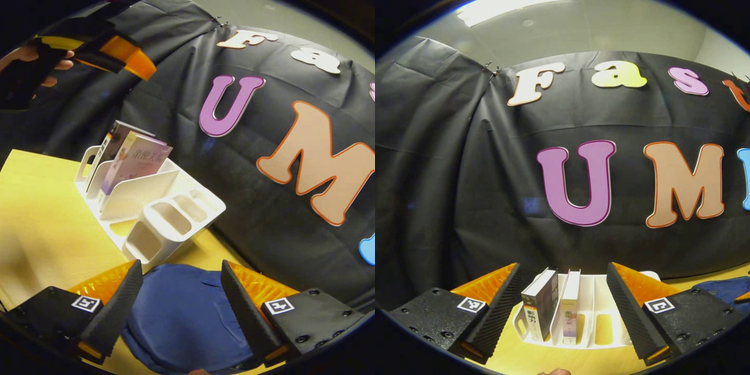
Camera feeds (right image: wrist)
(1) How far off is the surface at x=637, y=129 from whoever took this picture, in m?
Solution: Maybe 0.534 metres.
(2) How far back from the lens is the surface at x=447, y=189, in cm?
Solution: The depth is 62.2 centimetres.
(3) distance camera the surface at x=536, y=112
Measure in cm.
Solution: The surface at x=536, y=112 sits about 71.0 centimetres away.
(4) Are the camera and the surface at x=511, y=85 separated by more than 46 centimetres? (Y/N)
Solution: Y
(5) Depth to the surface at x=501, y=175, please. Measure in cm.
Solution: I'd estimate 74.8 centimetres.
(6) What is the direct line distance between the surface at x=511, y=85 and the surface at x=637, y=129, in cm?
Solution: Just about 80.9 centimetres.
